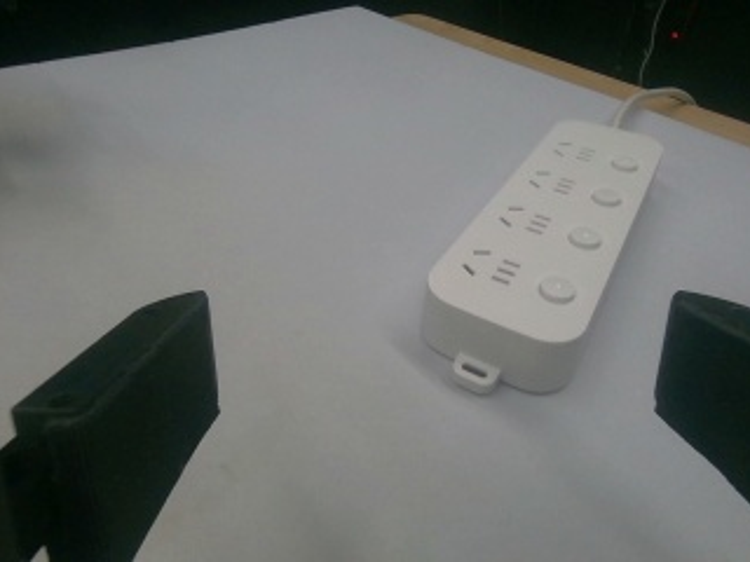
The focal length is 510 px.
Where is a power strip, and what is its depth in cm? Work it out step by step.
Pixel: (519, 275)
Endpoints: (469, 227), (606, 282)
Size in the image = sqrt((606 - 469)**2 + (282 - 227)**2) = 148 px
Physical size ~ 6.4 cm
Distance from the camera = focal length * physical size / size in the image = 510 * 6.4 / 148 = 22.1 cm
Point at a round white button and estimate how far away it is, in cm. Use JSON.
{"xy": [556, 289], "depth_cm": 20.6}
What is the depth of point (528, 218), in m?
0.246
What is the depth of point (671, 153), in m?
0.364
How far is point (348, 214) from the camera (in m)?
0.302
